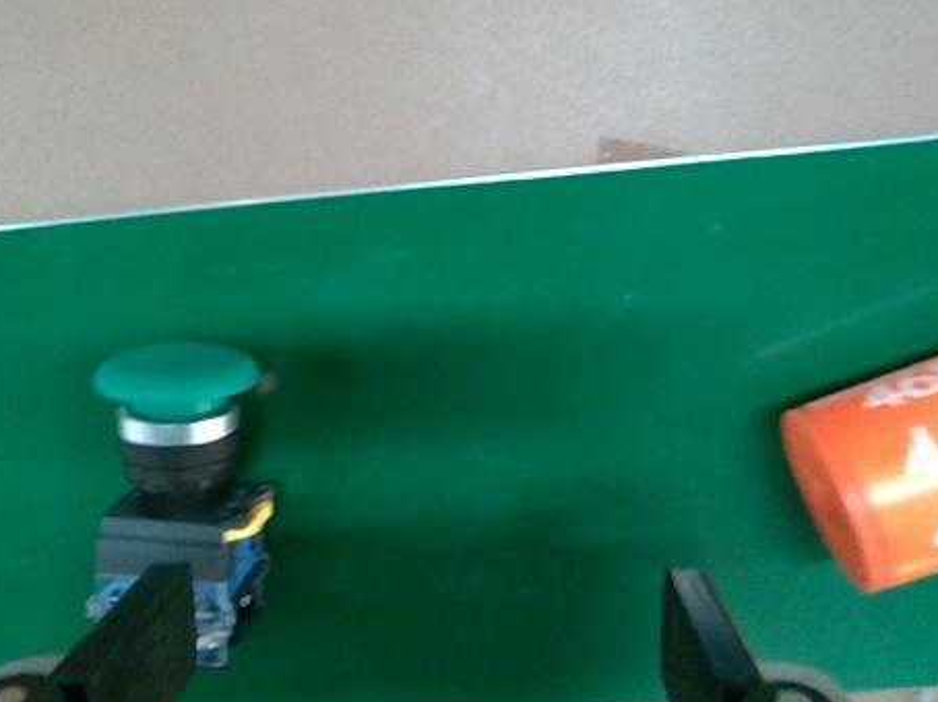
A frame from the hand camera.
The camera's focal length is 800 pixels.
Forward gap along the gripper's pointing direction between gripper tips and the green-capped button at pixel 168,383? Estimated 3.8 centimetres.
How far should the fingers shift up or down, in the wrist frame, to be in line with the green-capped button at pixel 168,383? It's 3.5 centimetres up.
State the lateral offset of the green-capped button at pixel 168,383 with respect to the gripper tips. Best guess: 6.8 centimetres left.
